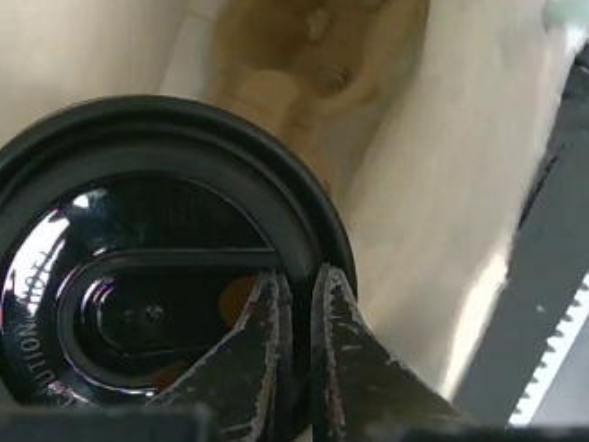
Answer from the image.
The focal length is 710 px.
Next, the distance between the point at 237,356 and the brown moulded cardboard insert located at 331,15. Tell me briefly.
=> Roughly 290 millimetres in a straight line.
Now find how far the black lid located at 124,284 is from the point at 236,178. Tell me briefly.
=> Close to 33 millimetres.
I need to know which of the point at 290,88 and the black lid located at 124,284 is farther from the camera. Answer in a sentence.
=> The farther one is the point at 290,88.
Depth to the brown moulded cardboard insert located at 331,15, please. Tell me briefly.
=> Approximately 358 millimetres.
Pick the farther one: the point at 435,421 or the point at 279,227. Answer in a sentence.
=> The point at 279,227 is further away.
